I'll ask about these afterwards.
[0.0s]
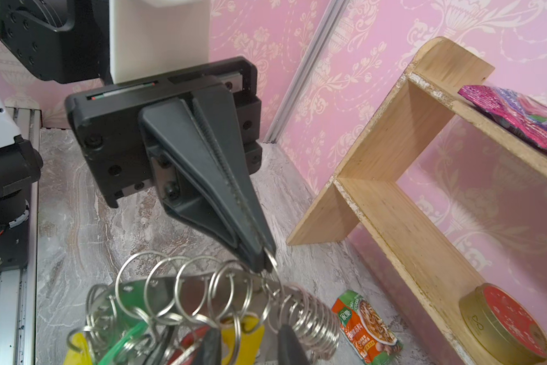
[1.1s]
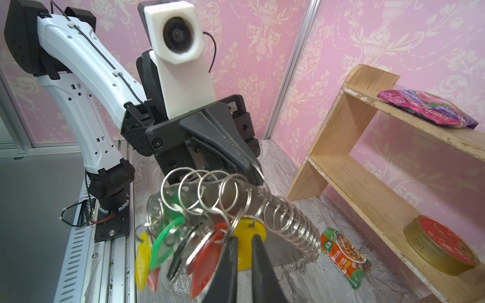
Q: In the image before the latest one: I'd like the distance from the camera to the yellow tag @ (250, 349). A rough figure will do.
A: roughly 0.11m
